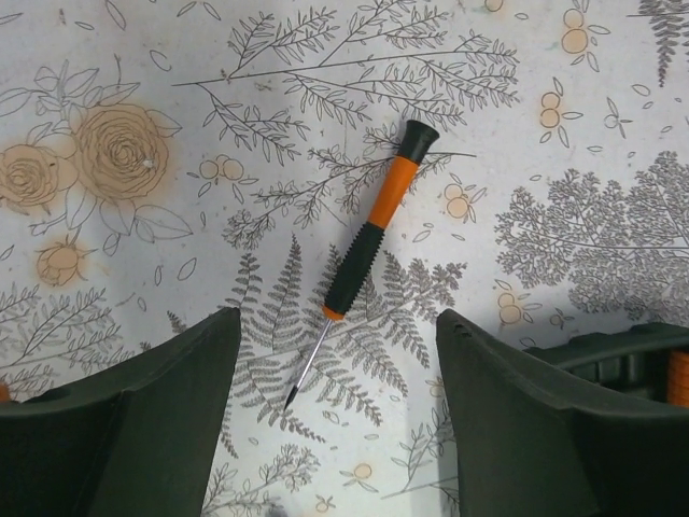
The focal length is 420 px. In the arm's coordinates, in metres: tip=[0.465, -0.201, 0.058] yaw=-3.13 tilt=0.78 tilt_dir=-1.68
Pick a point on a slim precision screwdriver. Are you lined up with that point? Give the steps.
Slim precision screwdriver: at (420, 135)
Spot straight below the gripper: (328, 296)
Gap right in the image ~ 0.039 m
Gap up in the image ~ 0.071 m
Image right, in the arm's axes = (cos(yaw), sin(yaw)) = (cos(-3.13), sin(-3.13)) = (-1.000, -0.012)
Image up, in the arm's axes = (-sin(yaw), cos(yaw)) = (0.012, -1.000)
Move = gap right * image right + gap up * image up = 0.039 * (-1.000, -0.012) + 0.071 * (0.012, -1.000) = (-0.038, -0.071) m
Target = tip + move = (0.465, -0.201) + (-0.038, -0.071) = (0.427, -0.272) m
Distance to move = sqrt((-0.038)**2 + (-0.071)**2) = 0.081 m
Lined up (within 0.02 m)? 0.081 >= 0.02, so no
